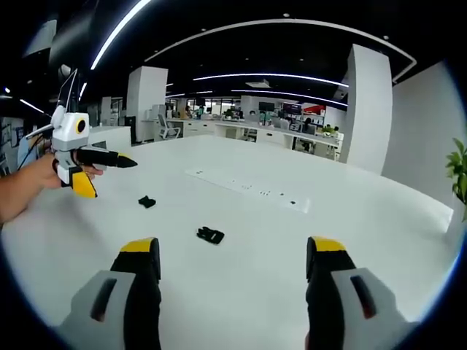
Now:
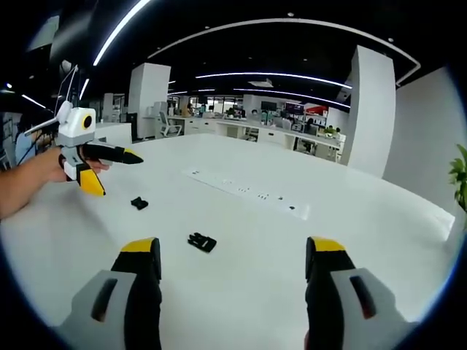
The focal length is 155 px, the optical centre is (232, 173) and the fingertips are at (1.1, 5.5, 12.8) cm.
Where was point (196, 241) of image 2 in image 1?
[204, 234]
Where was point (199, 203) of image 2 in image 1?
[204, 201]
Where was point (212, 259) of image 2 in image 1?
[213, 257]
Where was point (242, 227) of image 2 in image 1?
[247, 221]
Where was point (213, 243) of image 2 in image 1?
[220, 237]
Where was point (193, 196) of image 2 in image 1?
[198, 194]
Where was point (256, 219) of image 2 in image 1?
[259, 213]
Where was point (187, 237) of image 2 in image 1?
[196, 231]
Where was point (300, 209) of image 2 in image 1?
[300, 203]
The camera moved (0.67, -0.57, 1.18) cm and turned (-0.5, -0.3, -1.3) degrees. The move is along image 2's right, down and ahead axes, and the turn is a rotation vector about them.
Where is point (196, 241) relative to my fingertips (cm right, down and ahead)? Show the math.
In image 1: (204, 234)
Lens distortion: small
With the camera's turn undone = (204, 234) rotated by (0.5, 0.3, 1.3) degrees = (204, 232)
Shift in y = 232 - 241 = -9 px, too small to triangulate
Estimated depth ≈ 16.6 cm
Right of the camera ≈ -4.3 cm
Down from the camera ≈ 8.0 cm
From the fingertips = (right, down, depth) - fingertips = (-4.3, 8.0, 16.6) - (1.1, 5.5, 12.8) = (-5.4, 2.5, 3.8) cm
Between the fingers? no
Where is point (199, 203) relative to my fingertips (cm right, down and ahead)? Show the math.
In image 1: (204, 201)
Lens distortion: small
With the camera's turn undone = (204, 201) rotated by (0.5, 0.3, 1.3) degrees = (204, 199)
Shift in x = 204 - 199 = 5 px, too small to triangulate
Estimated depth ≈ 24.5 cm
Right of the camera ≈ -5.4 cm
Down from the camera ≈ 4.9 cm
From the fingertips = (right, down, depth) - fingertips = (-5.4, 4.9, 24.5) - (1.1, 5.5, 12.8) = (-6.5, -0.6, 11.7) cm
Between the fingers? no
